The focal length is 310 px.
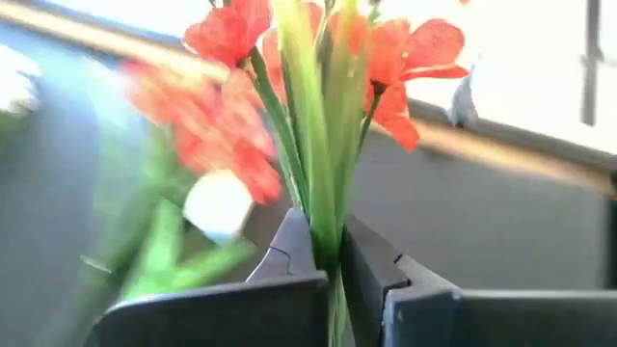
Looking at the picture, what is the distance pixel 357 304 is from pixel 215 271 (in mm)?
181

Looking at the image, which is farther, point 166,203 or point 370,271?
point 166,203

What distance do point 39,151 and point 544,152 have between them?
484 millimetres

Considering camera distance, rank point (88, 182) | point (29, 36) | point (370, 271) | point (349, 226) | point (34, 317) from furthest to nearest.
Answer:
point (29, 36) > point (88, 182) > point (34, 317) > point (349, 226) > point (370, 271)

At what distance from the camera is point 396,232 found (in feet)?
0.86

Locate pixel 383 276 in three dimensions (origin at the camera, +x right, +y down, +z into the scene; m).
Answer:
(0.014, 0.021, 0.064)

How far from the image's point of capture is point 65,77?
359 millimetres

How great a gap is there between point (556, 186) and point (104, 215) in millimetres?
401

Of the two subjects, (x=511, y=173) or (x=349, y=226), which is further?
(x=511, y=173)

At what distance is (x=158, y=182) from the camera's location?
0.29 metres

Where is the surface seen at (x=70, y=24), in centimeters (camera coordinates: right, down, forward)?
(-31.6, -19.5, 40.4)

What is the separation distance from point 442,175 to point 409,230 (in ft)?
0.21

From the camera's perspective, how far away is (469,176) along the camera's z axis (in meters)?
0.28

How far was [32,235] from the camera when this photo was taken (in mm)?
267

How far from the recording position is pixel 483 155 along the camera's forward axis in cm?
29.1

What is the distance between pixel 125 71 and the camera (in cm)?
36.0

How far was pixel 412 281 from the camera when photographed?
62 millimetres

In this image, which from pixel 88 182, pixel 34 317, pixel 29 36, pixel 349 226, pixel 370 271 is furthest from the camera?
pixel 29 36

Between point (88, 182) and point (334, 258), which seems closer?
point (334, 258)

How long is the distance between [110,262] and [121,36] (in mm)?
289

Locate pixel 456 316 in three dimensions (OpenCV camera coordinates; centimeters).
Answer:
(1.6, 1.6, 3.5)

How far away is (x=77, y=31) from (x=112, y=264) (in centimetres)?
32.5

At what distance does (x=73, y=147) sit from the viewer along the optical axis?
1.019ft
